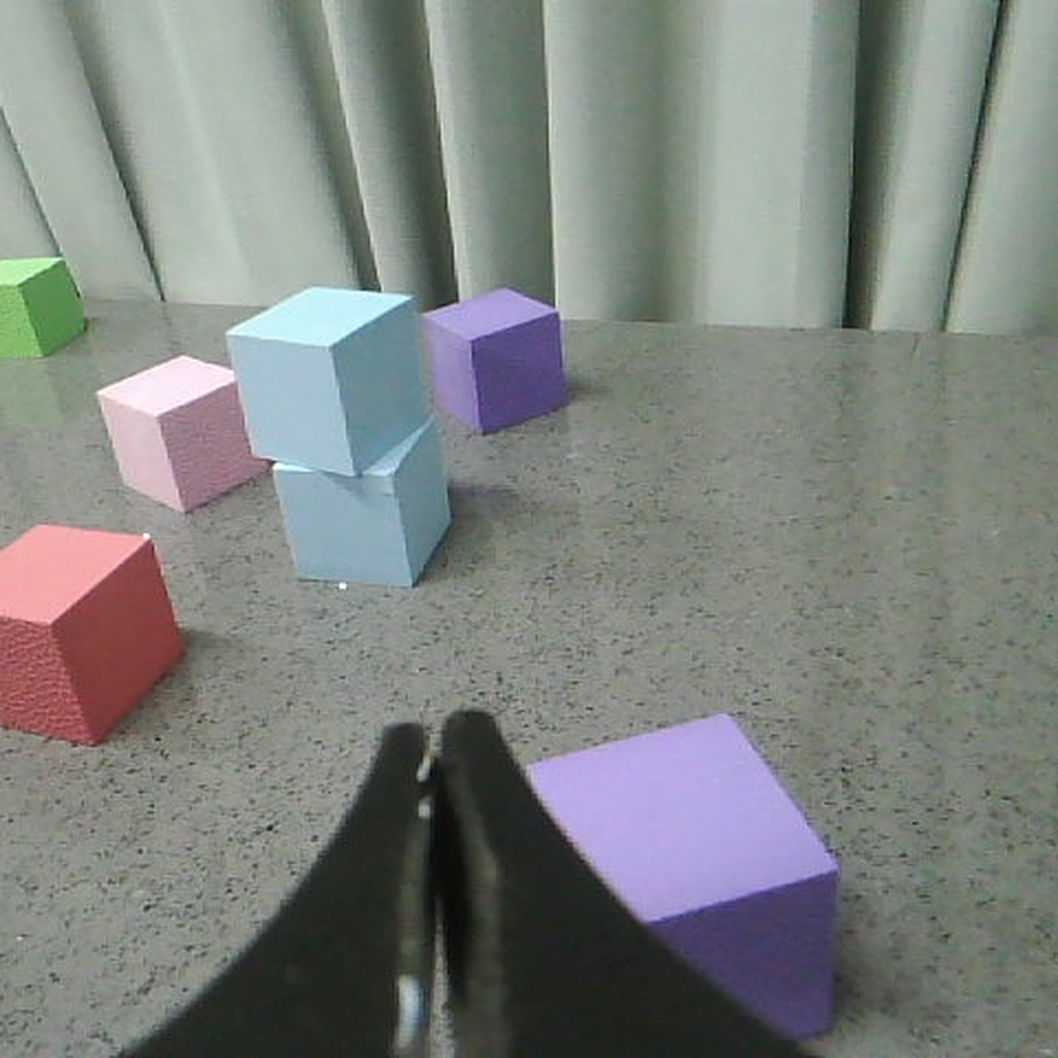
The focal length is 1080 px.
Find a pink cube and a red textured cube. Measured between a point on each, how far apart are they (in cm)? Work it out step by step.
Pink cube: at (175, 419), depth: about 56.9 cm
Red textured cube: at (62, 629), depth: about 40.7 cm
Gap across the image: about 9.1 cm
Depth gap = 56.9 - 40.7 = 16.2 cm
Total distance = sqrt(gap across the image^2 + depth gap^2) = sqrt(9.1^2 + 16.2^2) = 18.6 cm
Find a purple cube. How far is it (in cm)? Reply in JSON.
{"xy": [684, 821], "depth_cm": 28.1}
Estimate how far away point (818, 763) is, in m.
0.38
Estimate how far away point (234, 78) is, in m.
0.80
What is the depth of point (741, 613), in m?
0.45
